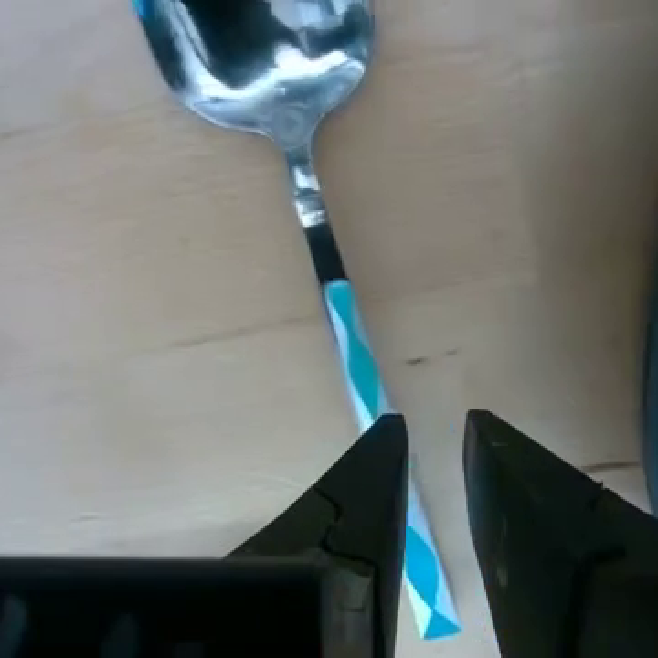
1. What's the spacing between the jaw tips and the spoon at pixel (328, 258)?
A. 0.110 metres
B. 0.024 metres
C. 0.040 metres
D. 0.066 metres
C
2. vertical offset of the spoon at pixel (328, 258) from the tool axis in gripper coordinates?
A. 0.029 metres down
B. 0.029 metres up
B
